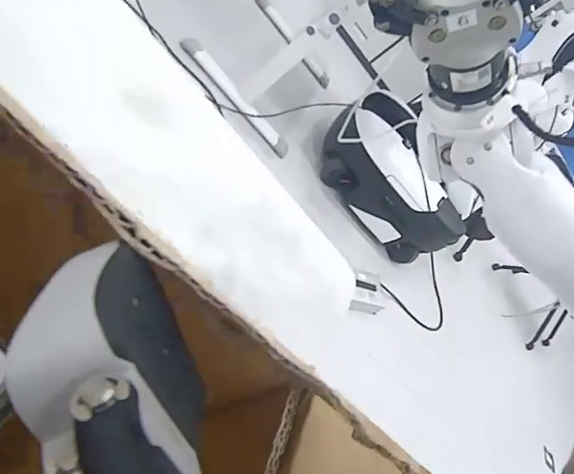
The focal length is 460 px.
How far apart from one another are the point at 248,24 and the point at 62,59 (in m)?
1.86

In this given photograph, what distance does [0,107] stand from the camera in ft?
0.58

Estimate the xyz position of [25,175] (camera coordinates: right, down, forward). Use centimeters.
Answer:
(-11.0, -2.6, 21.4)

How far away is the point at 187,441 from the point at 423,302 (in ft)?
6.74

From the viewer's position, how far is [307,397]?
0.773ft

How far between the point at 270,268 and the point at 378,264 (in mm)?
1452

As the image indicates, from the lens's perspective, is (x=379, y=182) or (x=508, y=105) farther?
(x=379, y=182)

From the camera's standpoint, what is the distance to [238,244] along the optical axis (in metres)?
0.49

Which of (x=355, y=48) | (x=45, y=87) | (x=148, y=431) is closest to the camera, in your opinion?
(x=148, y=431)

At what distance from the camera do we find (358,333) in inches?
62.34

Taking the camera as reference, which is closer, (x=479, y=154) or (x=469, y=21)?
(x=469, y=21)

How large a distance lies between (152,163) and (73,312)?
1.250ft

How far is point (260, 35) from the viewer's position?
215.2 centimetres

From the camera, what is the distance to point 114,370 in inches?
3.64

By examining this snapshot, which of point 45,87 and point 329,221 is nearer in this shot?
point 45,87

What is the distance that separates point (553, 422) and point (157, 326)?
10.273ft

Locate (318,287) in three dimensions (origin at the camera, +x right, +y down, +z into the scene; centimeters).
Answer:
(3.9, 6.1, 55.6)

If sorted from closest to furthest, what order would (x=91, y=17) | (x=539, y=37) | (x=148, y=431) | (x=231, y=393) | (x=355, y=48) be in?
(x=148, y=431)
(x=231, y=393)
(x=91, y=17)
(x=539, y=37)
(x=355, y=48)

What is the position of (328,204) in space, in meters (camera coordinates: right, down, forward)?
(0.169, -0.132, 1.856)

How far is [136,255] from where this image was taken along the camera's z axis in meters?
0.12

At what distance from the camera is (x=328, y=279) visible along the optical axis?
0.58 m

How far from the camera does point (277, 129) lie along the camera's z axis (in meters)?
1.84

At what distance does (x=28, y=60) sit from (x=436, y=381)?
1.78 metres
